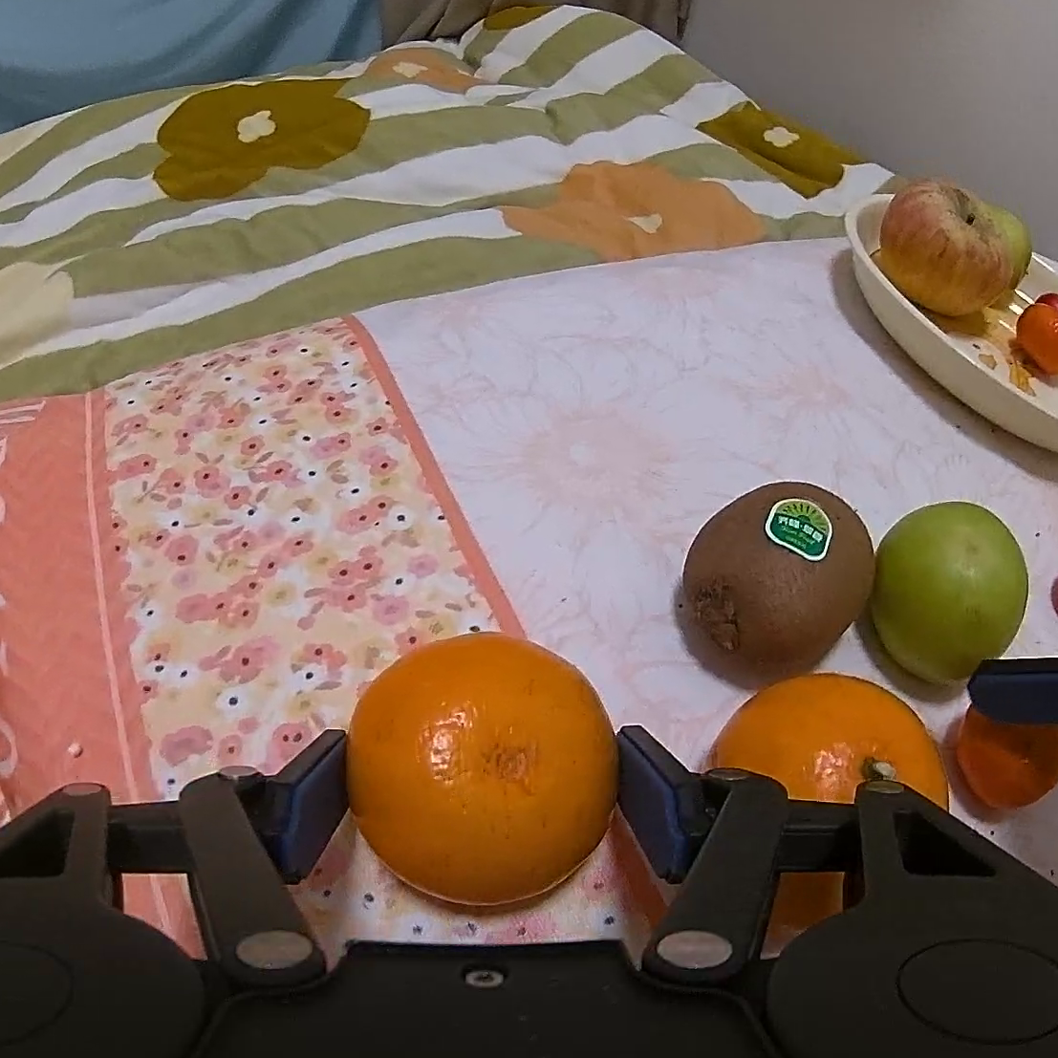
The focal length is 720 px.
> Which is nearer in depth, the green apple at pixel (951, 572) or the large orange at pixel (484, 758)?
the large orange
> How wide is the large orange at pixel (484, 758), for grasping purposes? Answer in cm.
5.3 cm
> Along the viewing direction, how far away is the large apple at pixel (945, 253)? Answer in cm.
25.6 cm
